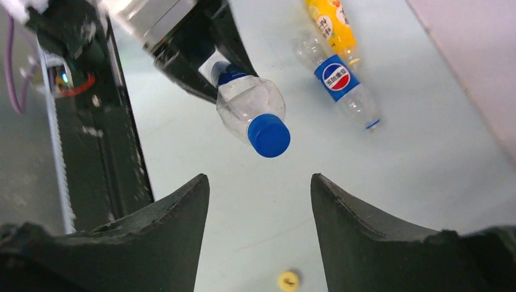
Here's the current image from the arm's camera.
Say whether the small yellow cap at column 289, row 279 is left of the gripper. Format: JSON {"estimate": false}
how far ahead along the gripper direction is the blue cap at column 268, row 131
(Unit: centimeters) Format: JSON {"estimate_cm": 5.0}
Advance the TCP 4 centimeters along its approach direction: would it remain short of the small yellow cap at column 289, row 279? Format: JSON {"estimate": false}
